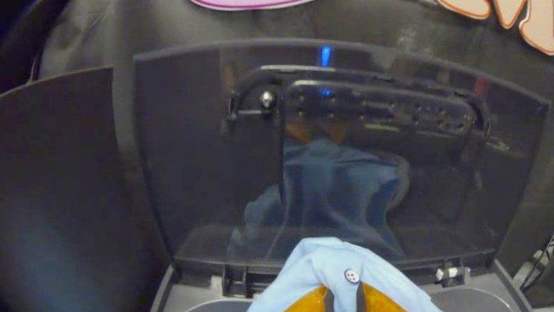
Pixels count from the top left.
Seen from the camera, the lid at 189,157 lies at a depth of 7.5 inches.
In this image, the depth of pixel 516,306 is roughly 5.0 inches.
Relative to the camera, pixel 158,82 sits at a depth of 6.7 inches.
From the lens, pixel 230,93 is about 6.7 inches away.
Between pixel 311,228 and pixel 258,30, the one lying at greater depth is pixel 258,30.
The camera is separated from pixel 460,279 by 7.5 inches.
